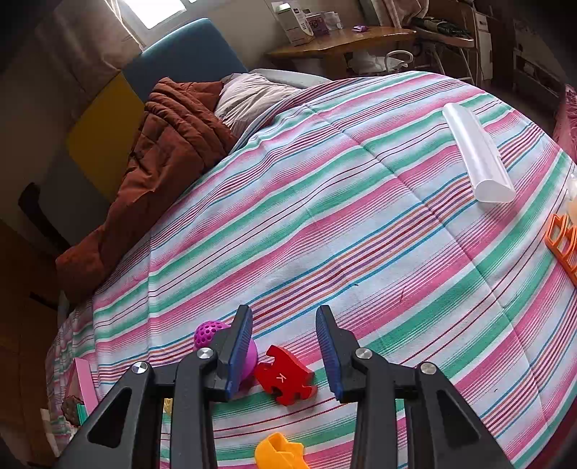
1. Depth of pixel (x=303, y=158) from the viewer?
0.257 meters
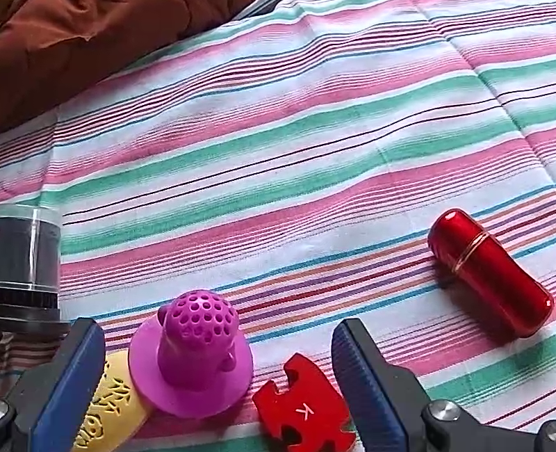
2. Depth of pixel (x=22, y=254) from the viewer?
0.182 meters
